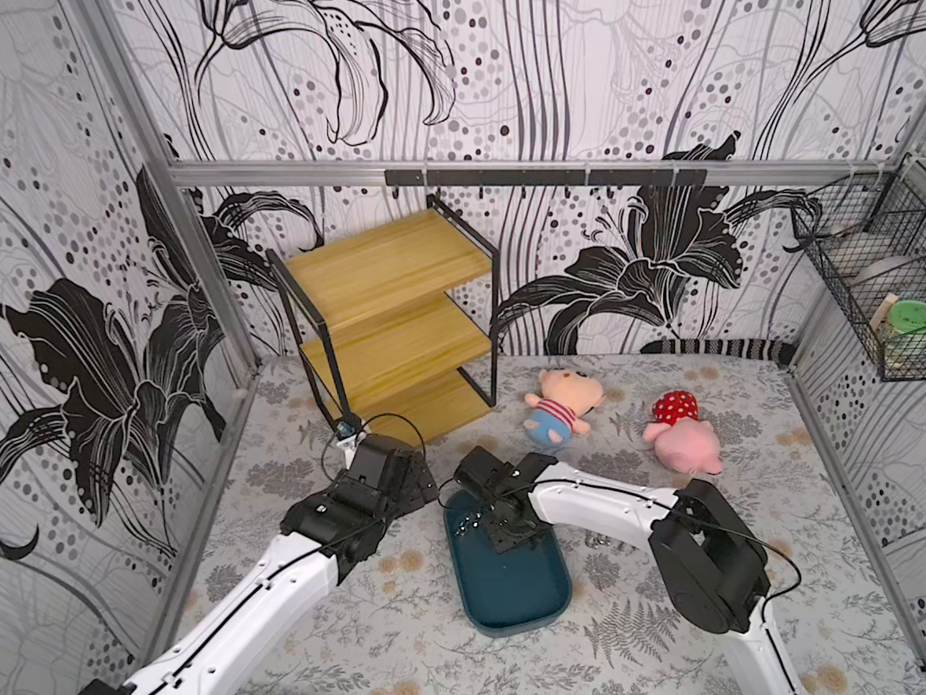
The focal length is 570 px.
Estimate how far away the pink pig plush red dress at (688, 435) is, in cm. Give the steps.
Edge pixels: (653, 400), (723, 470)
Actual span ≈ 18.5 cm
Span in the image = √((723 - 653)² + (470 - 400)²) = 99 px
Depth = focal length × actual span / span in the image = 570 × 18.5 / 99 = 106.5 cm
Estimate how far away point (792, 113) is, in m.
0.886
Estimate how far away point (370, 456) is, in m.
0.609
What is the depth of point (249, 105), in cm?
86.8
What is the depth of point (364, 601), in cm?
90.2
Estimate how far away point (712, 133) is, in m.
0.914
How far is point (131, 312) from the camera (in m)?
0.870
